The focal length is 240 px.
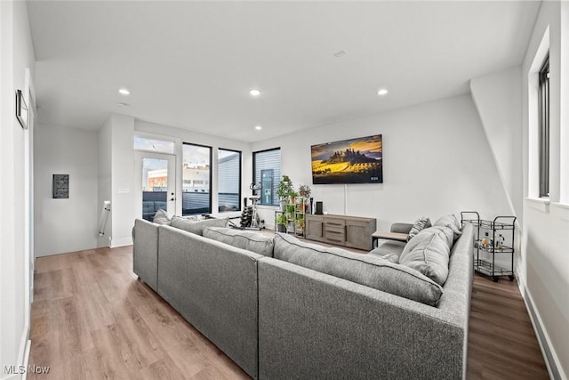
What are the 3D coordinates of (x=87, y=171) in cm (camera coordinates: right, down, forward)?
(-451, -43, 555)

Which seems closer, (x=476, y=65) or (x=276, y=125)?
(x=476, y=65)

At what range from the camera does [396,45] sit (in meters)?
2.47

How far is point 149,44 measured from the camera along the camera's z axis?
242 centimetres

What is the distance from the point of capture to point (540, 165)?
2.42m

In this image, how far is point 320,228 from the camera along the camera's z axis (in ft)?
17.1

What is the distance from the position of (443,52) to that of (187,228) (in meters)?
3.25

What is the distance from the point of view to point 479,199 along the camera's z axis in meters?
3.61

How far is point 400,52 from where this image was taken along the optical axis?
8.46ft

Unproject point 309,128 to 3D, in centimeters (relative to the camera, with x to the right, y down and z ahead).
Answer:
(61, -147, 580)

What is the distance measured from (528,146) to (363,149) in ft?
8.27

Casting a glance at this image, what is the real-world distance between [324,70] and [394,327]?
9.42ft

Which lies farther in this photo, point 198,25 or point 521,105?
point 521,105

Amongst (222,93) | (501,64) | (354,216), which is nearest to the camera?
(501,64)

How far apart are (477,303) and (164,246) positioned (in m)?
3.27

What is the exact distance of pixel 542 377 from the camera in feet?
5.06

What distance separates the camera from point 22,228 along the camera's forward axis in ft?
5.83

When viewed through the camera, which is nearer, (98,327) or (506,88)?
(98,327)

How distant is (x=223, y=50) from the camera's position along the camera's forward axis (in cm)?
254

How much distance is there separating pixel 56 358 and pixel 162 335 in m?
0.67

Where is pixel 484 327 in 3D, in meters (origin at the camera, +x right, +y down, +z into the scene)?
(1.71, 1.18, 2.07)

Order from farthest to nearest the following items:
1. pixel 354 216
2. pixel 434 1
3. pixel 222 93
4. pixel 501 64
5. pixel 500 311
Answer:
pixel 354 216 → pixel 222 93 → pixel 501 64 → pixel 500 311 → pixel 434 1

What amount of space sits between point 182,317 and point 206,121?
404cm
